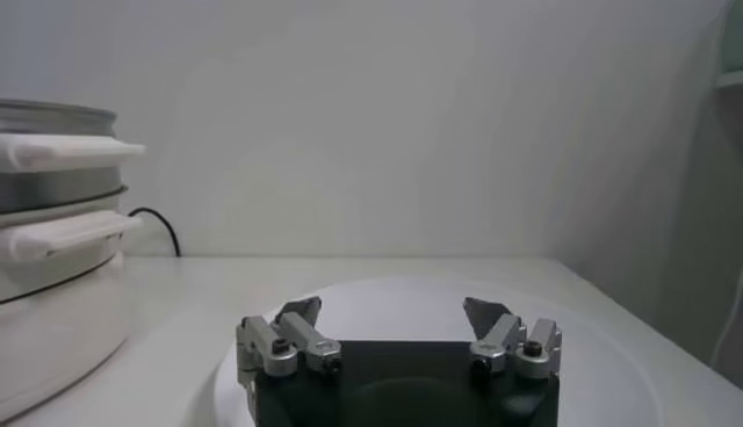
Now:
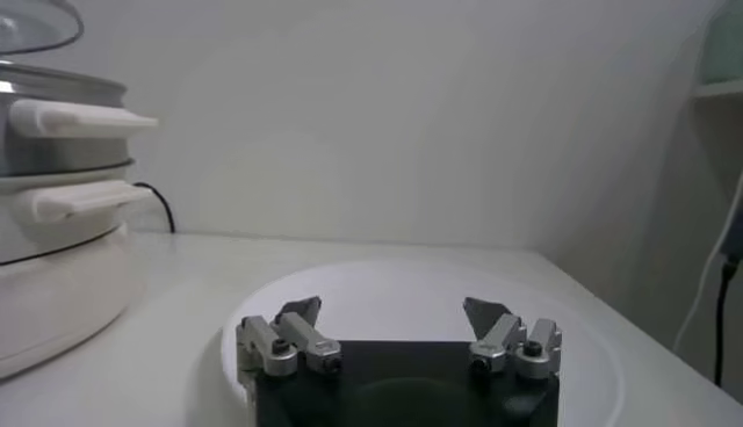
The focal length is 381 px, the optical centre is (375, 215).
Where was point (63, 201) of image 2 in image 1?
[43, 238]
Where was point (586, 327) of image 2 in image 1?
[613, 347]
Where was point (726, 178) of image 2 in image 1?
out of view
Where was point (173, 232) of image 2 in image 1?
[178, 256]
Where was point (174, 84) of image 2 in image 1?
[173, 105]
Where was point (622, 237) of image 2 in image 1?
[645, 239]
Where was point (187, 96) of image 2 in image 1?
[186, 117]
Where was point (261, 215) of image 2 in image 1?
[266, 233]
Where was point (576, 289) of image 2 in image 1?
[598, 299]
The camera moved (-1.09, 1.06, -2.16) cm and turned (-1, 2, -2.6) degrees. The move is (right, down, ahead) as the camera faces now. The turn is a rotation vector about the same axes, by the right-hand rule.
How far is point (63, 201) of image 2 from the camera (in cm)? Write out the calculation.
In image 1: (43, 238)
Lens distortion: small
Without the rotation = (43, 238) rotated by (1, -2, 2.6) degrees = (18, 216)
Disparity in x = 18 - 63 = -45 px
Pixels from centre = 18 - 375 = -357 px
Depth = (focal length * move right - pixels from centre * move ahead) / disparity = (381 * (-1.09) - (-357) * (-2.16)) / (-45) = (-415.29 - 771.12) / (-45) = -1186.41 / (-45) = 26.4 cm
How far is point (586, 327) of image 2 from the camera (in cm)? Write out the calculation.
In image 1: (613, 347)
Lens distortion: small
Without the rotation = (613, 347) rotated by (1, -2, 2.6) degrees = (588, 347)
Disparity in y = 347 - 327 = 20 px
Pixels from centre = 347 - 215 = 132 px
Depth = (focal length * move down - pixels from centre * move ahead) / disparity = (381 * 1.06 - 132 * (-2.16)) / 20 = (403.86 - (-285.12)) / 20 = 688.98 / 20 = 34.4 cm
